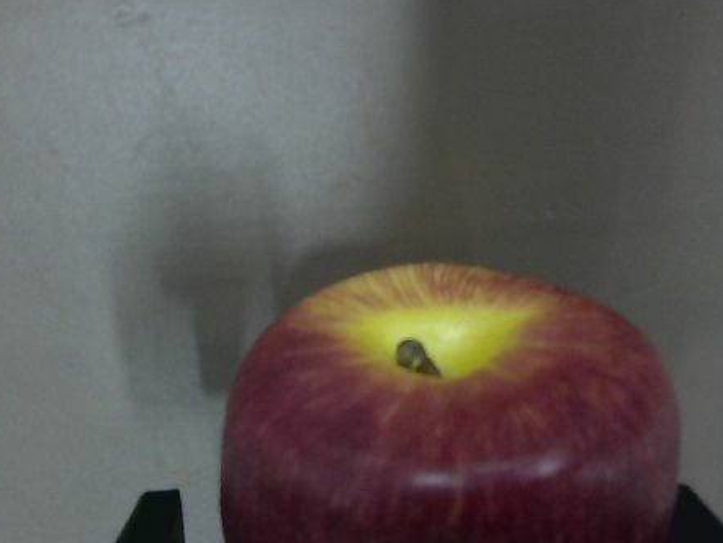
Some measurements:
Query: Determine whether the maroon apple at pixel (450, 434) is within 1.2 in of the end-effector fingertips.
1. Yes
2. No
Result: 2
